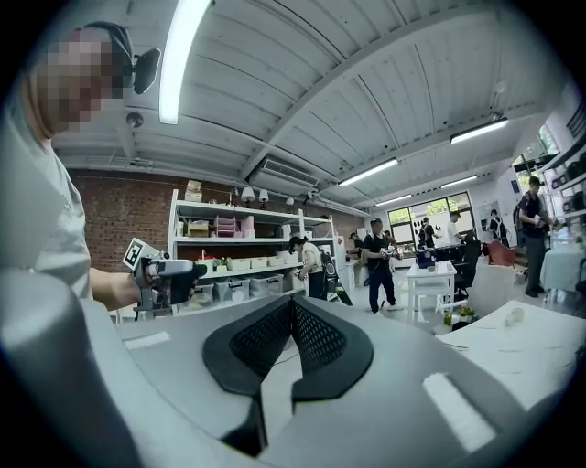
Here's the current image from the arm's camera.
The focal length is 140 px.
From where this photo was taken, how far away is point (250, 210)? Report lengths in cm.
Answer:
Approximately 193.7 cm.
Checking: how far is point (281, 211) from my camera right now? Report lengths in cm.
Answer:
Approximately 321.4 cm.
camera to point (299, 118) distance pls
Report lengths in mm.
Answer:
Approximately 1380 mm.
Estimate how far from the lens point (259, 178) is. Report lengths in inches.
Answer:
Approximately 98.8 in.
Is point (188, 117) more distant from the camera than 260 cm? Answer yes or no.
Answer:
No.
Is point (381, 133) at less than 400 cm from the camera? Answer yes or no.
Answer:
Yes.
